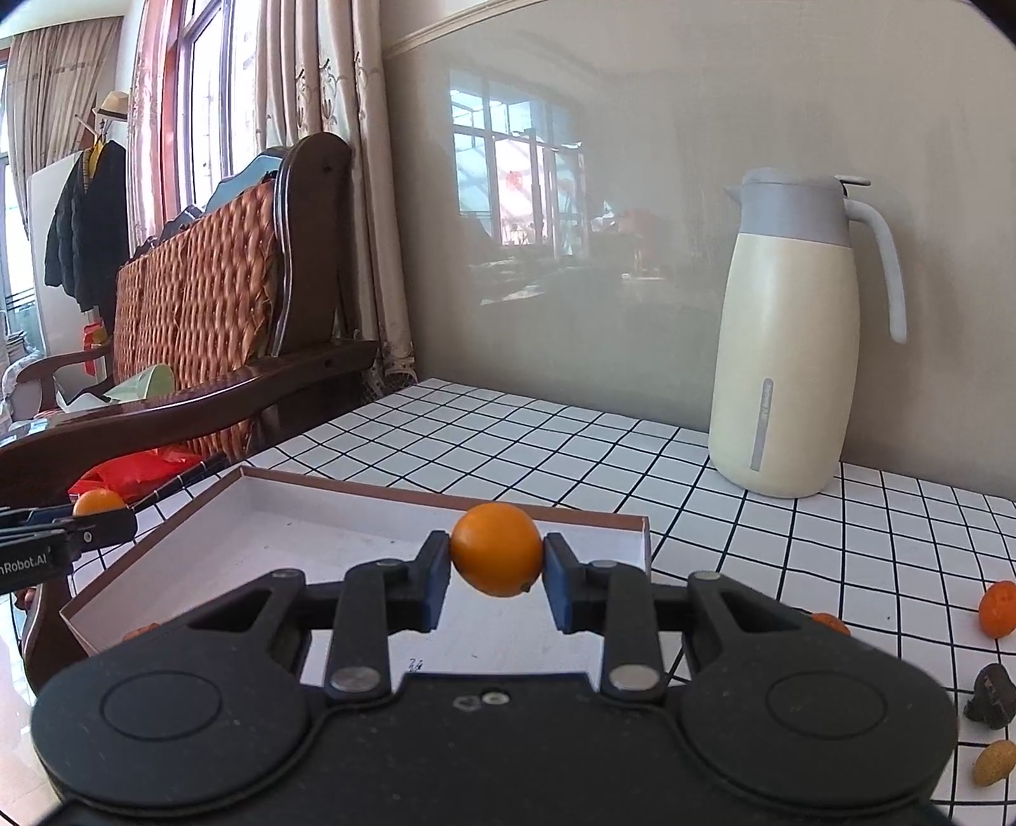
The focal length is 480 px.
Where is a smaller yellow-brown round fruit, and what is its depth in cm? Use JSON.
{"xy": [495, 540], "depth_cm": 12.7}
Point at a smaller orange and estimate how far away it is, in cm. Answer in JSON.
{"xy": [100, 500], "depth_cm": 19.2}
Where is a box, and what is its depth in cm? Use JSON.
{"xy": [255, 523], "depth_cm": 36.6}
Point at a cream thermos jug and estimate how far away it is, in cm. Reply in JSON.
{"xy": [792, 314], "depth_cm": 30.3}
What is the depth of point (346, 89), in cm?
57.5
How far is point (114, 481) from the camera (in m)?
0.636
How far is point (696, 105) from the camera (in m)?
0.385
